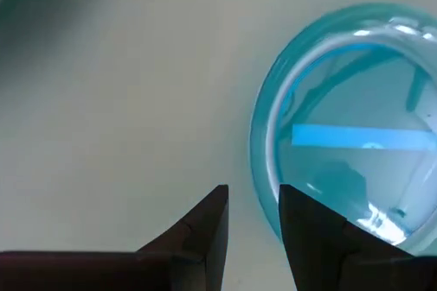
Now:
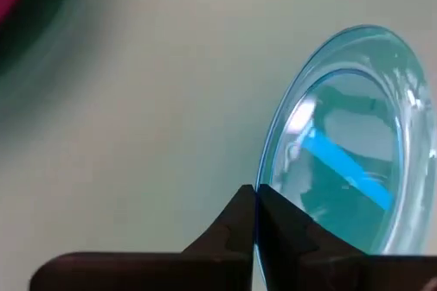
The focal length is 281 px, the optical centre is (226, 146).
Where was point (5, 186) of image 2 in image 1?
[31, 123]
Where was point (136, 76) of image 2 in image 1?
[148, 6]
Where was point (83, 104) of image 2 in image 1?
[97, 38]
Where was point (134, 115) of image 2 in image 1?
[150, 48]
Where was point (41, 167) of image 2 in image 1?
[63, 105]
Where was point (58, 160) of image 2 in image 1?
[77, 97]
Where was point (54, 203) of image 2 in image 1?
[77, 140]
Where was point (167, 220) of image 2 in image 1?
[191, 158]
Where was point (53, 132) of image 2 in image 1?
[70, 69]
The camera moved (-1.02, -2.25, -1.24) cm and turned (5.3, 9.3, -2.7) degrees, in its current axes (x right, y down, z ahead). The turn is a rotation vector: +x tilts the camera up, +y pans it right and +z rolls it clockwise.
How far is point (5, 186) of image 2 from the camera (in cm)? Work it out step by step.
In image 1: (31, 123)
Lens distortion: small
Without the rotation = (31, 123) rotated by (-5.3, -9.3, 2.7) degrees = (-44, 136)
Disparity in y = 136 - 186 = -50 px
Pixels from centre = 136 - 146 = -10 px
Depth = (focal length * move down - pixels from centre * move ahead) / disparity = (281 * (-2.25) - (-10) * (-1.24)) / (-50) = (-632.25 - 12.4) / (-50) = -644.65 / (-50) = 12.9 cm
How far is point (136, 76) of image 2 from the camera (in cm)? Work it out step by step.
In image 1: (148, 6)
Lens distortion: small
Without the rotation = (148, 6) rotated by (-5.3, -9.3, 2.7) degrees = (107, 26)
Disparity in y = 26 - 76 = -50 px
Pixels from centre = 26 - 146 = -120 px
Depth = (focal length * move down - pixels from centre * move ahead) / disparity = (281 * (-2.25) - (-120) * (-1.24)) / (-50) = (-632.25 - 148.8) / (-50) = -781.05 / (-50) = 15.6 cm
